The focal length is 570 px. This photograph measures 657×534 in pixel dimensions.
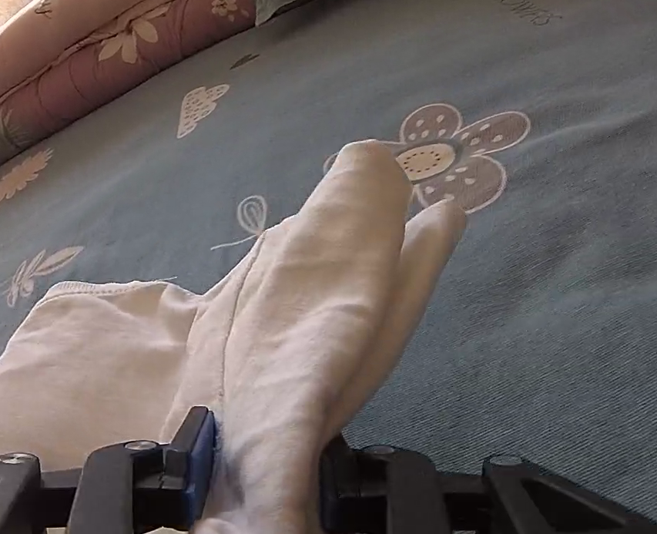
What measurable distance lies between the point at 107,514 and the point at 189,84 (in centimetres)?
77.6

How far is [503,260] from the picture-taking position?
0.30 m

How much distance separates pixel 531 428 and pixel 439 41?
420mm

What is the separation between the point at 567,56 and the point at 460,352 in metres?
0.29

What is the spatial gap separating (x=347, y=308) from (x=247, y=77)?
0.60 metres

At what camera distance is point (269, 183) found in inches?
18.51

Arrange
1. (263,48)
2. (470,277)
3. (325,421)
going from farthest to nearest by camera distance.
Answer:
(263,48) > (470,277) > (325,421)

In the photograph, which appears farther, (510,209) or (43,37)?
(43,37)

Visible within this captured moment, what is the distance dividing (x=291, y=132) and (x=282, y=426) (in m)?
0.44

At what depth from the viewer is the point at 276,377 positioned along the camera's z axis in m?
0.12

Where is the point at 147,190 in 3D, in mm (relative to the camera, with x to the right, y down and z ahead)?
(-184, -79, 565)

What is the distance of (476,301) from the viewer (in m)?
0.29

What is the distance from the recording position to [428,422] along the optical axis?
252mm

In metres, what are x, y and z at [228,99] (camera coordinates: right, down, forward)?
(-0.114, -0.197, 0.645)

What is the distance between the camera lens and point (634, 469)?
0.19 m

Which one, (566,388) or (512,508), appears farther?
(566,388)

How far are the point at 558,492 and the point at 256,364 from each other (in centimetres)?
7.3

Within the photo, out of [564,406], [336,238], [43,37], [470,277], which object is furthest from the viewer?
[43,37]

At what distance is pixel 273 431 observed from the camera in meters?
0.11

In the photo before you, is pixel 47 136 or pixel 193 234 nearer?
pixel 193 234

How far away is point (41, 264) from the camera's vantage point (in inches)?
22.00

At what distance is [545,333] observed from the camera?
0.26m

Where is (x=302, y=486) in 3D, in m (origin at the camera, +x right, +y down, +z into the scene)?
(-0.004, 0.039, 0.096)
